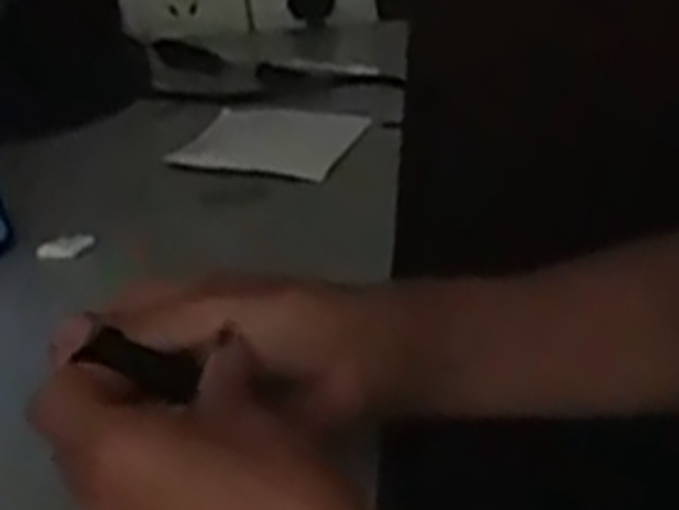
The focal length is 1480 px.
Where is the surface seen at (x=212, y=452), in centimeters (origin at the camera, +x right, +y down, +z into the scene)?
(-4.0, 6.2, 46.8)

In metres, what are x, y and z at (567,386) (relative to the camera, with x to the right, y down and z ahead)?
(0.095, 0.054, 0.609)

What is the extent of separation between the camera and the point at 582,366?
2.000 ft

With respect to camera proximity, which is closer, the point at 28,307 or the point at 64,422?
the point at 64,422

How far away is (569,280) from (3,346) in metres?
0.296

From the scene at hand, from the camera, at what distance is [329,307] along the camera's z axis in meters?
0.545

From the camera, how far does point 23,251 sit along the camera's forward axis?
0.780m

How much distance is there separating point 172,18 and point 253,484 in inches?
25.77

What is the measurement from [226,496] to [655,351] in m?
0.241

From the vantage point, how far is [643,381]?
2.063 ft

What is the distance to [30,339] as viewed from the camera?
75.3cm

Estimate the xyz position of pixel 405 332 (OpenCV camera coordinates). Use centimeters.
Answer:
(2.5, 2.9, 56.0)

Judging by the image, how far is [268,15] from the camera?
3.475 ft

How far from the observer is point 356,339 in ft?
1.788

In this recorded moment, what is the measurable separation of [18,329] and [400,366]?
273 mm

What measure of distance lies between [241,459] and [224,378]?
66mm

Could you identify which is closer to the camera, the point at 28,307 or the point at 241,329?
the point at 241,329

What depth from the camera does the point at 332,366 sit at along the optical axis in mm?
540

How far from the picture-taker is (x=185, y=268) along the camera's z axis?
781 mm
